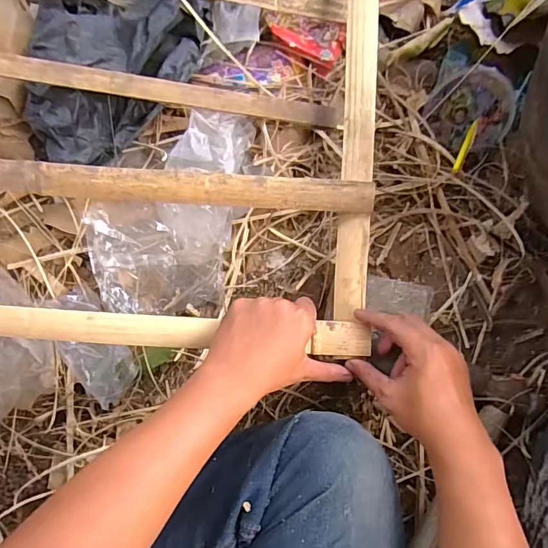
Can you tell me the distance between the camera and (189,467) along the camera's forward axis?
320mm

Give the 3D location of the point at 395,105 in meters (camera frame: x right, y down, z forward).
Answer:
(0.142, -0.191, 0.573)

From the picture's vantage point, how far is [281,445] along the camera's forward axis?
37.4cm

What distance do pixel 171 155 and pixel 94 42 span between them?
17.7 cm

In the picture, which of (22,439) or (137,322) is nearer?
(137,322)

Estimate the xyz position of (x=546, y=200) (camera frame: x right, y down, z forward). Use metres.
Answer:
(0.224, -0.057, 0.395)

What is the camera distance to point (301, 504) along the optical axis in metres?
0.342

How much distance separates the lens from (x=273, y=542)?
33.6 cm

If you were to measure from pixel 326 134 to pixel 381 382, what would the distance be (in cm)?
30.6

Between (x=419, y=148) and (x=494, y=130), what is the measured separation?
0.077m

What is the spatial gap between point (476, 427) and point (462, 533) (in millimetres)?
85

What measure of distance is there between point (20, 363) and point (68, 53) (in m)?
0.358

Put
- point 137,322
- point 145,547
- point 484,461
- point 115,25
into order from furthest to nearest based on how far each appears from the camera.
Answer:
1. point 115,25
2. point 137,322
3. point 484,461
4. point 145,547

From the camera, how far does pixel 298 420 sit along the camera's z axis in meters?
0.395

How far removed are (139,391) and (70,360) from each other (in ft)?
0.282

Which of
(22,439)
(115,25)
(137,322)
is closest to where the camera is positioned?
(137,322)

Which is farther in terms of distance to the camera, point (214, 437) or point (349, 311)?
point (349, 311)

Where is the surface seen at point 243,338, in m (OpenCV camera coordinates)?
(-0.027, 0.058, 0.377)

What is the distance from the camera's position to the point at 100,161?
52.7 centimetres

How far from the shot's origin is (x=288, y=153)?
1.790 feet

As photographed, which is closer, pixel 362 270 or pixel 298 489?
pixel 298 489

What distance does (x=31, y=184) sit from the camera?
0.439 metres

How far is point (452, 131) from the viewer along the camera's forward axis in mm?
559
